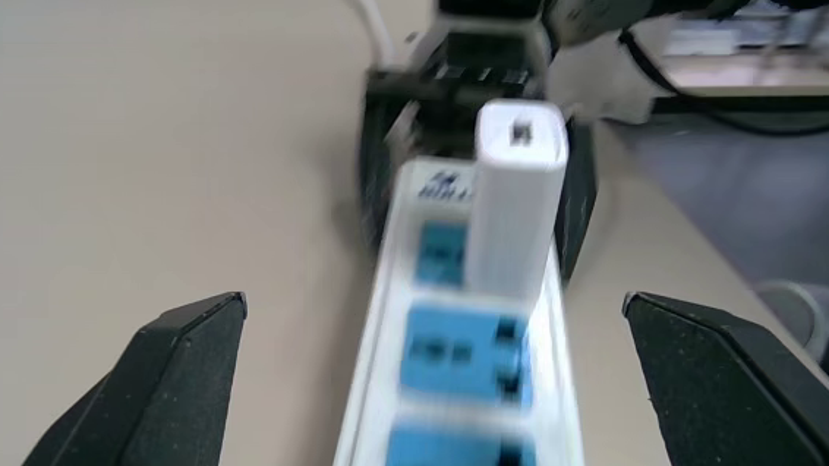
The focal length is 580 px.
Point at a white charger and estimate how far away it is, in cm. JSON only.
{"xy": [522, 150], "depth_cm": 14.4}
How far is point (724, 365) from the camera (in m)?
0.075
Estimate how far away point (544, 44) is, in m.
0.247
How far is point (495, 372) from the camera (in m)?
0.150
